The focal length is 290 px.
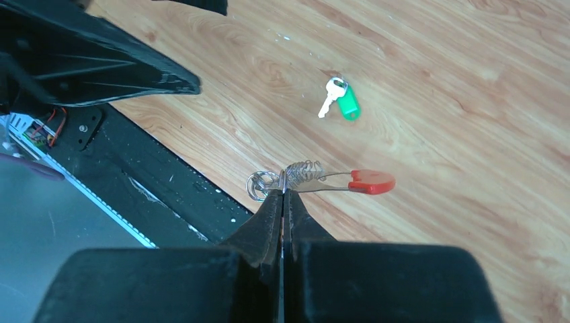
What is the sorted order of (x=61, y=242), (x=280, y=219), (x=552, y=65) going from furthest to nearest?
(x=61, y=242) → (x=552, y=65) → (x=280, y=219)

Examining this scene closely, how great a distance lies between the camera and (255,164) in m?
0.376

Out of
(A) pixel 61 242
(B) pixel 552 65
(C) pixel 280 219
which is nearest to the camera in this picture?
(C) pixel 280 219

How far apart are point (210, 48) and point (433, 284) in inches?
16.22

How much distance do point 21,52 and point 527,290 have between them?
474mm

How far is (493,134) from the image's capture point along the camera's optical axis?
0.323 metres

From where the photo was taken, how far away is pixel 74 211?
426 millimetres

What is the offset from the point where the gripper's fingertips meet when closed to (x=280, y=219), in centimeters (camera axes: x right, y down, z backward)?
(0.5, 0.3, 5.0)

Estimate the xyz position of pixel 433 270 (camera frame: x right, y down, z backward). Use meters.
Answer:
(0.017, 0.012, -0.032)

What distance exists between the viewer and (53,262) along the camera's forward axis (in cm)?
43.2

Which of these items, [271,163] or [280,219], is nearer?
[280,219]

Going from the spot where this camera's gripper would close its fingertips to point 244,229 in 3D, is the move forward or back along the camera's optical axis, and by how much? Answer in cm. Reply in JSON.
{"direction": "back", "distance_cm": 5.9}

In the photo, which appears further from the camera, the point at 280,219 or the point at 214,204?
the point at 214,204

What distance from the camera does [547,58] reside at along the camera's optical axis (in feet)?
1.027

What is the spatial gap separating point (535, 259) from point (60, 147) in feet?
2.092

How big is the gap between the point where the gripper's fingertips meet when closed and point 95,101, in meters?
0.118

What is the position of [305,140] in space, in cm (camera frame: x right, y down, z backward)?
(2.9, -2.4, -36.4)

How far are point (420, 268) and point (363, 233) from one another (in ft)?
1.104

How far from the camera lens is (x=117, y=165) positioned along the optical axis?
1.355ft

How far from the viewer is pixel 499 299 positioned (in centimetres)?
32.0

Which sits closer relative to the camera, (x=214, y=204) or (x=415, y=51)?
(x=415, y=51)

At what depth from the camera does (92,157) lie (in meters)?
0.421

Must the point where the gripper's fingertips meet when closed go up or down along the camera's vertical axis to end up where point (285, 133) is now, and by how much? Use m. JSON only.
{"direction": "up", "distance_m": 0.051}

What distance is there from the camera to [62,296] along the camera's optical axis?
0.031m

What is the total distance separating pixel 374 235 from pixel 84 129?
1.398 feet

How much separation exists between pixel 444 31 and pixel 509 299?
1.020ft

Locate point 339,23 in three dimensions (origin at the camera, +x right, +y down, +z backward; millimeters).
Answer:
(71, -169, -357)
